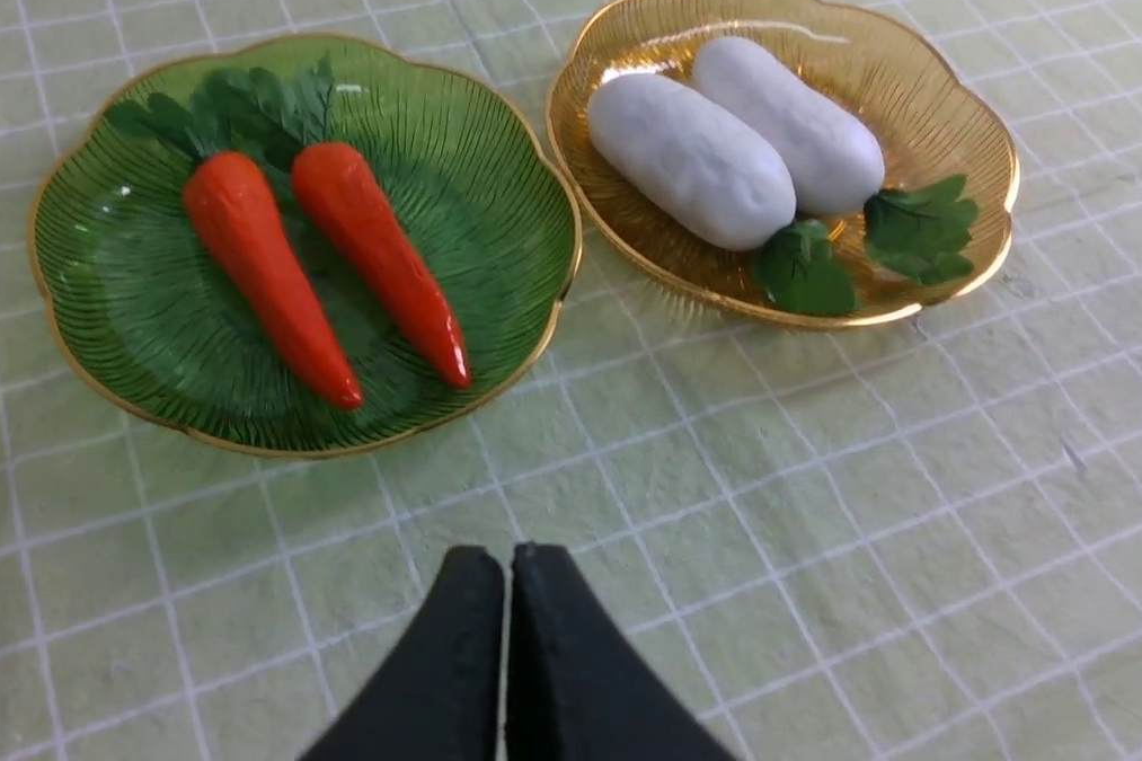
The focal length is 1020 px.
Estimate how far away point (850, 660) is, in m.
0.425
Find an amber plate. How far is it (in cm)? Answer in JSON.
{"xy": [851, 52], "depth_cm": 60.0}
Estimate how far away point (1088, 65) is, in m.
0.664
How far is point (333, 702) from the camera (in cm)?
39.3
